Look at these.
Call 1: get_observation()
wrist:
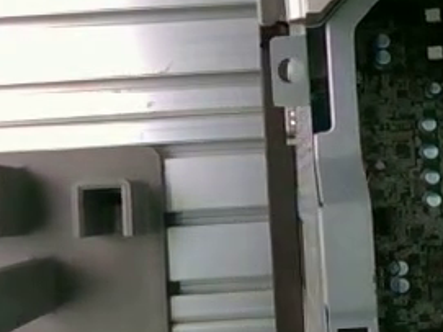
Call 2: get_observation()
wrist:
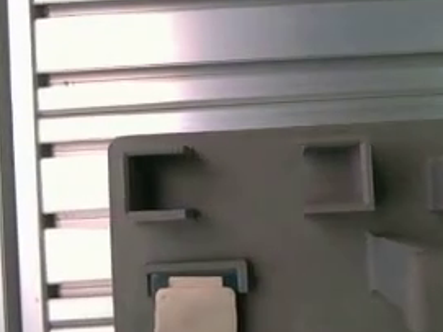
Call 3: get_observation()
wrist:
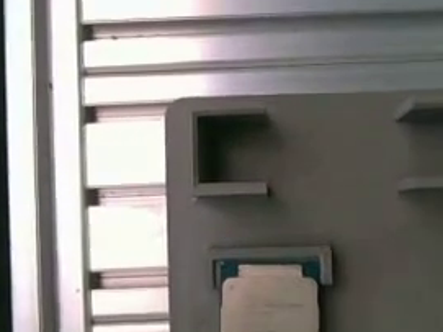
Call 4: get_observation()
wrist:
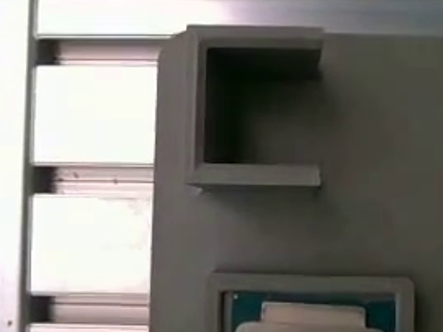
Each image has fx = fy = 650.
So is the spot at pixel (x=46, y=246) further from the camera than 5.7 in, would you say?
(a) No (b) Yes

(b)

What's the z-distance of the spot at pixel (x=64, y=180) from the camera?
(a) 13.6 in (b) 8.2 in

(b)

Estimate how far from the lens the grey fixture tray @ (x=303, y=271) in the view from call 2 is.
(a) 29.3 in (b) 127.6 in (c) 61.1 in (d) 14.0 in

(d)

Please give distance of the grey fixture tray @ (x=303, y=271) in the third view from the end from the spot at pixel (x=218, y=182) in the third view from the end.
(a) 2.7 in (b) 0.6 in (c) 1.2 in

(a)

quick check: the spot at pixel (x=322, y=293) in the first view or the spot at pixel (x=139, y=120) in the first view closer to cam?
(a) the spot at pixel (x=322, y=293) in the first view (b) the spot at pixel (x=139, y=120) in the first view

(a)

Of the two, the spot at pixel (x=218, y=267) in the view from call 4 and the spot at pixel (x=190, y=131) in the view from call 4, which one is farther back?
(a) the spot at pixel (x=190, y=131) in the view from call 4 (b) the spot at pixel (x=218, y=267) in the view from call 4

(b)

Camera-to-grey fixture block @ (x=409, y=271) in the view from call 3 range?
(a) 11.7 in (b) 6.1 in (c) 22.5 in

(a)

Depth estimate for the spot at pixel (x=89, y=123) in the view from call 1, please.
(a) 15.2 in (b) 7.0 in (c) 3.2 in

(a)

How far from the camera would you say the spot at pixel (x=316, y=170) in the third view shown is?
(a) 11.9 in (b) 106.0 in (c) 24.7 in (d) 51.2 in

(a)

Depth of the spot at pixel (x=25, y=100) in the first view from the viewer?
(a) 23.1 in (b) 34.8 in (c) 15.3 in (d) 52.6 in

(c)

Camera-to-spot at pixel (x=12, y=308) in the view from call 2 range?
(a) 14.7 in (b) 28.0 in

(a)

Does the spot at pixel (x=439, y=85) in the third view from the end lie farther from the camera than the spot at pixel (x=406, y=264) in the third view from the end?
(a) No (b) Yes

(b)

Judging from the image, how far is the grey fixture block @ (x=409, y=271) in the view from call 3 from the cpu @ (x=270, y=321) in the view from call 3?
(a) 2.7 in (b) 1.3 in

(a)

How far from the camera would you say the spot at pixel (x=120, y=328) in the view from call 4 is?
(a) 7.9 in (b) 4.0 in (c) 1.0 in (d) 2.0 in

(a)

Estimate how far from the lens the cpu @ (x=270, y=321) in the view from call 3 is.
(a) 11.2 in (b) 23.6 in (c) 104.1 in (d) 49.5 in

(a)

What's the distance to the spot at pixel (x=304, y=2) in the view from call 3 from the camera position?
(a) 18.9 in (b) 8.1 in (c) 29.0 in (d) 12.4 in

(d)

